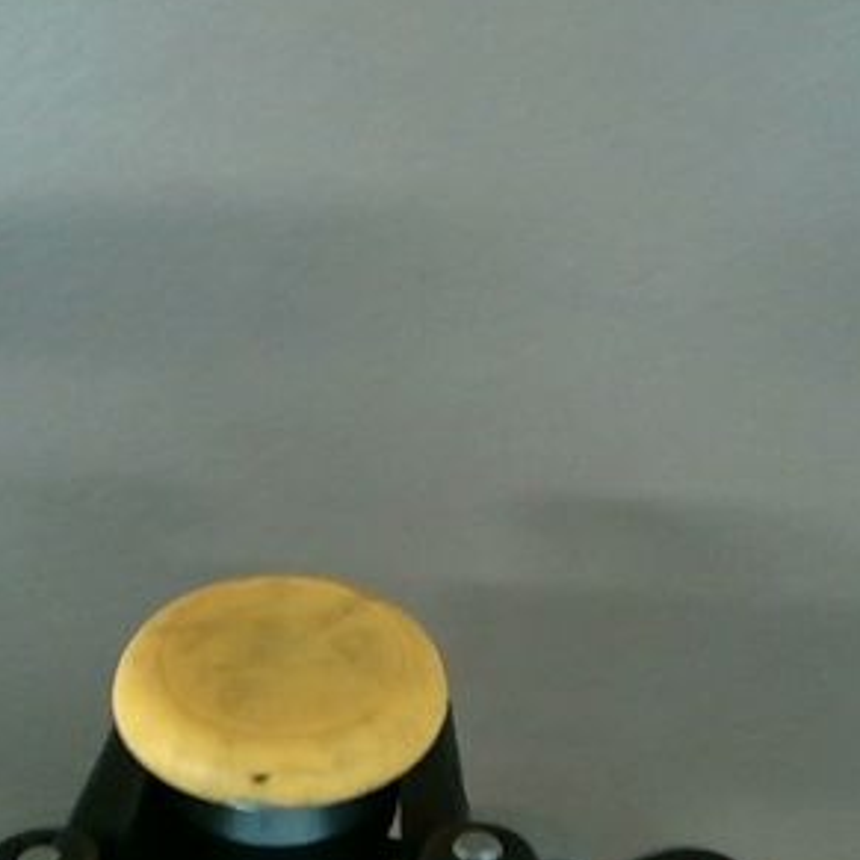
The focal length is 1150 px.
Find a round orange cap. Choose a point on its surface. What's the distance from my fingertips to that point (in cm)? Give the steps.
Where the fingertips would meet: pixel (286, 757), depth ≈ 16.4 cm
Round orange cap: pixel (282, 687), depth ≈ 13.9 cm
Forward = object depth − fingertip depth = 13.9 − 16.4 = -2.5 cm
Right of the fingertips ≈ 0.1 cm
Down from the fingertips ≈ -1.8 cm
Distance = √(forward² + right² + down²) = √((-2.5)² + 0.1² + (-1.8)²) = 3.1 cm
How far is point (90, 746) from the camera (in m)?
0.240
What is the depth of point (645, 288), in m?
0.205
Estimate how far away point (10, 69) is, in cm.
22.2
